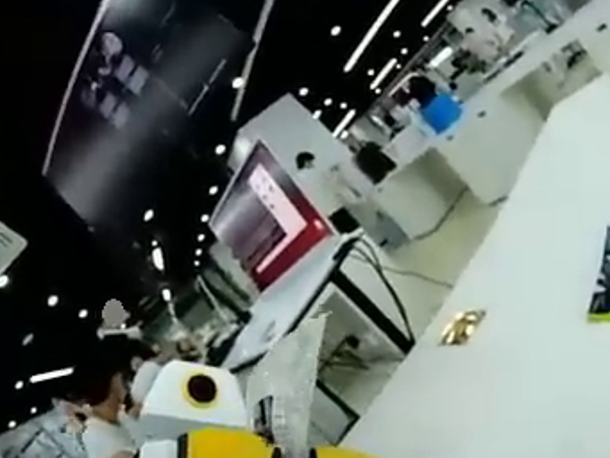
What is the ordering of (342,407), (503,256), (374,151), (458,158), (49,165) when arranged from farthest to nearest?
(374,151)
(458,158)
(342,407)
(49,165)
(503,256)

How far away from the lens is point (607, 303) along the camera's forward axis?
27.6 cm

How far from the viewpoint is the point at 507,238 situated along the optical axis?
23.06 inches

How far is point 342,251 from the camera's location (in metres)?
0.624

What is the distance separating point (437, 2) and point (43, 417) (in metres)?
9.119

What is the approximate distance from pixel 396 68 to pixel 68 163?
5.783 metres

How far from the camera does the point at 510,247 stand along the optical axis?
0.551 m

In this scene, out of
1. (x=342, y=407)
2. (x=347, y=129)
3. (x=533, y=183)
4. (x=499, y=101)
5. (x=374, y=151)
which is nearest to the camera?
(x=533, y=183)

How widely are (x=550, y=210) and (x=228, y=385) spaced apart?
0.552m

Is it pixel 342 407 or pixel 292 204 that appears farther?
pixel 342 407

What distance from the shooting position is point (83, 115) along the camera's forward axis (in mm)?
731

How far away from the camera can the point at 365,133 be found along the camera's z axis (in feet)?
17.828

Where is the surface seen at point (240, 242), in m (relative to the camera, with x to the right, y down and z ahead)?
(-0.149, 0.030, 0.873)

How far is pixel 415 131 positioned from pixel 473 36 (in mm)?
3023

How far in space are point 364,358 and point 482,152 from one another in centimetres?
185.4

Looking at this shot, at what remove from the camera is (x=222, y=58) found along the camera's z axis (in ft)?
1.952

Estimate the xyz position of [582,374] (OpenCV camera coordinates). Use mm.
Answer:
(242, 115, 244)

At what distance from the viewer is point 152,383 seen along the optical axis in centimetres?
24.4

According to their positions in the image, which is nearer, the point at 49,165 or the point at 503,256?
the point at 503,256

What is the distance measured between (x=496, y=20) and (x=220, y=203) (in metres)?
5.796

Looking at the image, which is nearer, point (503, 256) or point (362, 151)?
point (503, 256)

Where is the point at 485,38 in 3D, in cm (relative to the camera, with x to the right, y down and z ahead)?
(272.5, -300.3, 479.2)

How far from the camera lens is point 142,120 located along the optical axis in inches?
27.21
